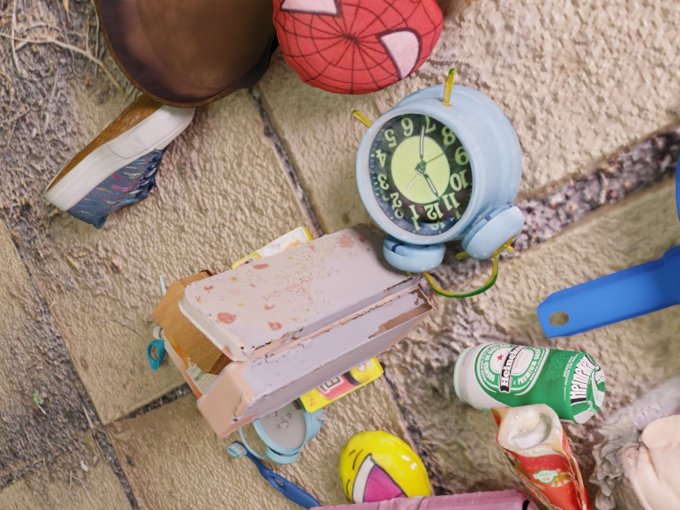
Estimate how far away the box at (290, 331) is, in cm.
62.2
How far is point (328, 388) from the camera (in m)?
0.715
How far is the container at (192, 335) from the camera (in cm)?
81.0
